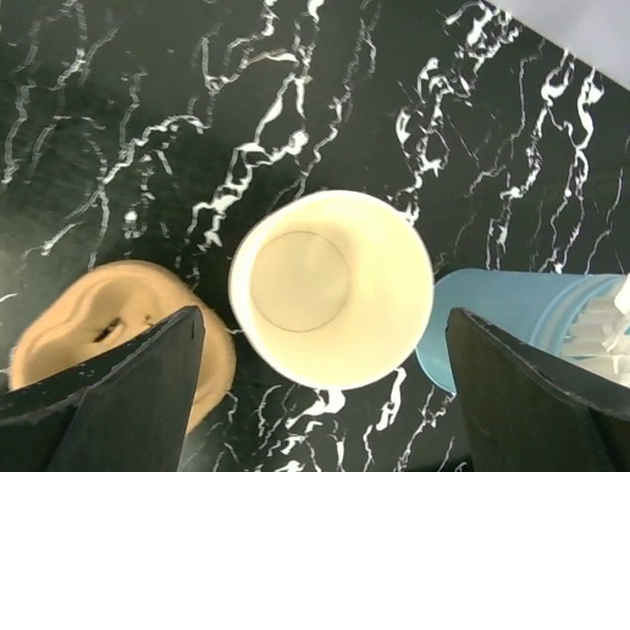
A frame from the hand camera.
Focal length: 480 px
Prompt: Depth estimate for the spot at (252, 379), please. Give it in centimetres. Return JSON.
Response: {"answer_cm": 35}

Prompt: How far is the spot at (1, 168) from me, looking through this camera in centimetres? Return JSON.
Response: {"answer_cm": 32}

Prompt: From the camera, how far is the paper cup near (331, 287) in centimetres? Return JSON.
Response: {"answer_cm": 29}

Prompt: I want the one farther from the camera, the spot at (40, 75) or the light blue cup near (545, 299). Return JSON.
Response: {"answer": "spot at (40, 75)"}

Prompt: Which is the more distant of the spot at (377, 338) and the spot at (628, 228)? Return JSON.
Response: {"answer": "spot at (628, 228)"}

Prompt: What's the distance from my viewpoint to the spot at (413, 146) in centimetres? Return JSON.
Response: {"answer_cm": 39}

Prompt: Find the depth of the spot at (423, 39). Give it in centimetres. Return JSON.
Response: {"answer_cm": 40}

